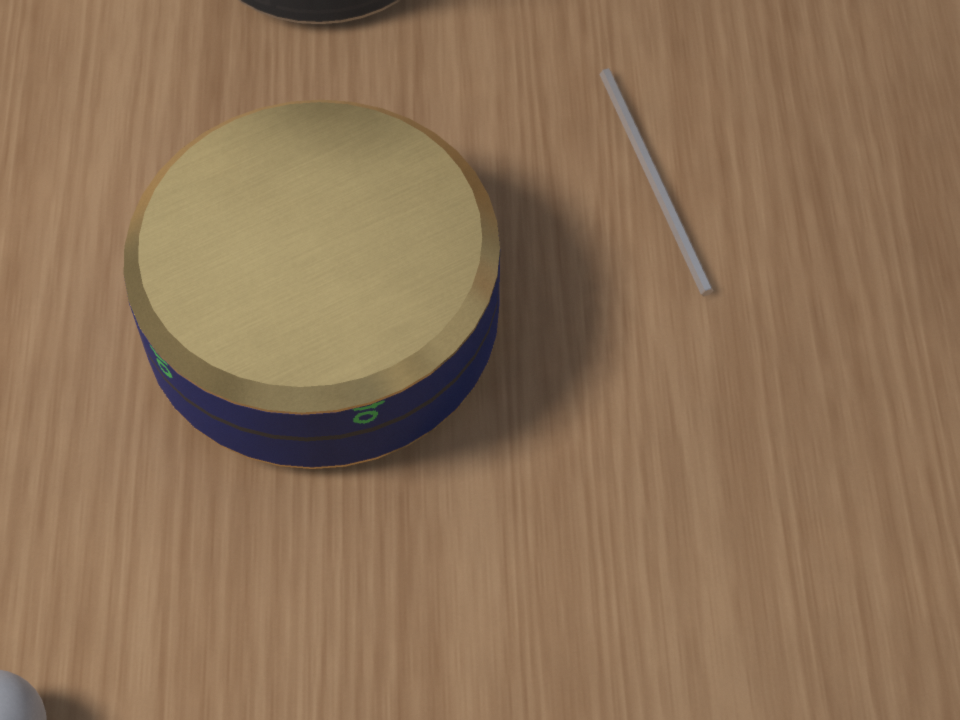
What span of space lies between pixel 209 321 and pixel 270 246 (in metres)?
0.023

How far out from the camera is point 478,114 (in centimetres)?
43.6

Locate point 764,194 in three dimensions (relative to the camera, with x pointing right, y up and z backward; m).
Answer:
(0.072, 0.042, -0.423)

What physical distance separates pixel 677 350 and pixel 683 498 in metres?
0.039

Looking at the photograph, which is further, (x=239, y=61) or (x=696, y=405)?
(x=239, y=61)

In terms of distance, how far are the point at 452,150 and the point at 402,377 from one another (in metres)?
0.062

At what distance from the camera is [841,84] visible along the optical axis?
1.446ft

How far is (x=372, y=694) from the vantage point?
35.7cm

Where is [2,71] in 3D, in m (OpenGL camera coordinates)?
(-0.127, 0.077, -0.443)

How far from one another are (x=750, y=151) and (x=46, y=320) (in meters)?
0.182

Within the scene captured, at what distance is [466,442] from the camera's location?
38.7 centimetres

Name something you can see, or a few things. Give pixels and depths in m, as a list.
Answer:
- can [315, 282]: 0.368 m

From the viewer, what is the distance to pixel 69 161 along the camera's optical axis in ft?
1.404

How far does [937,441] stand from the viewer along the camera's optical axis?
388 mm

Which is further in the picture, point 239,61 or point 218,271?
point 239,61

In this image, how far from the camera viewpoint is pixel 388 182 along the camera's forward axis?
1.252 ft

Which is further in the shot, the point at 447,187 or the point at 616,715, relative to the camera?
the point at 447,187

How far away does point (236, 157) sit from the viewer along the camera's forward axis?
15.16 inches
